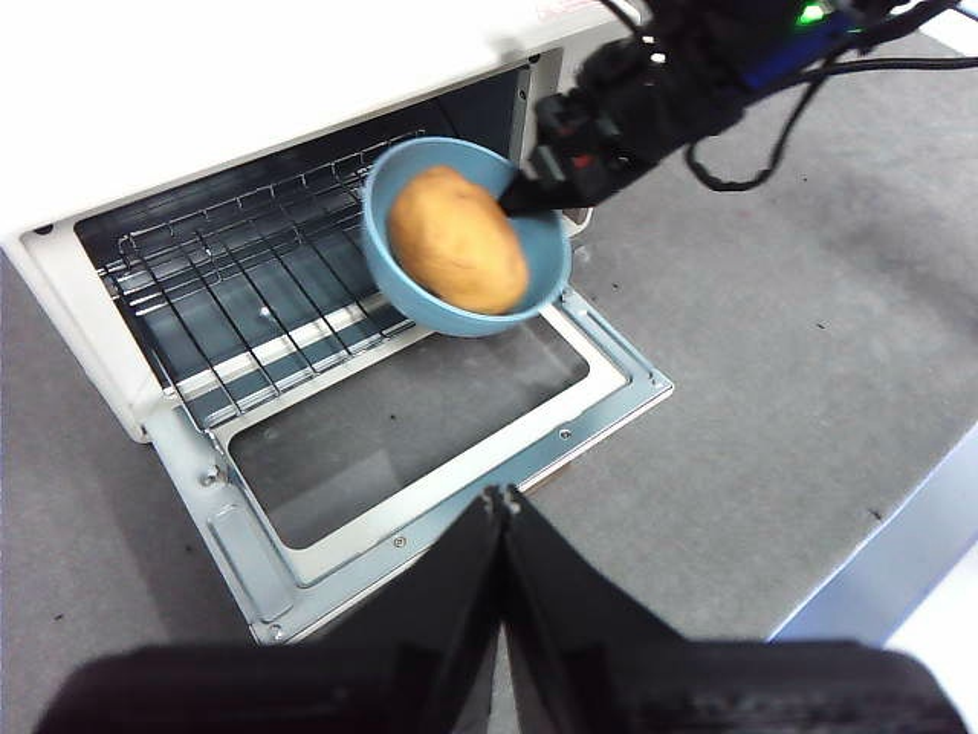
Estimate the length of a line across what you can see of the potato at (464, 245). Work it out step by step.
Physical size ≈ 9.0 cm
Edges: (396, 200), (526, 286)
Size in pixels = √((526 - 396)² + (286 - 200)²) = 156 px
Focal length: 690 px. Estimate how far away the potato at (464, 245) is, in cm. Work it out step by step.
Depth = focal length × physical size / size in pixels = 690 × 9.0 / 156 = 39.8 cm
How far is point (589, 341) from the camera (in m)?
0.479
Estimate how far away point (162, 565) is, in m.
0.405
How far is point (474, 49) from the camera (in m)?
0.372
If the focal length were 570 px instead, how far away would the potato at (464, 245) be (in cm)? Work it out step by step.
Depth = focal length × physical size / size in pixels = 570 × 9.0 / 156 = 32.9 cm
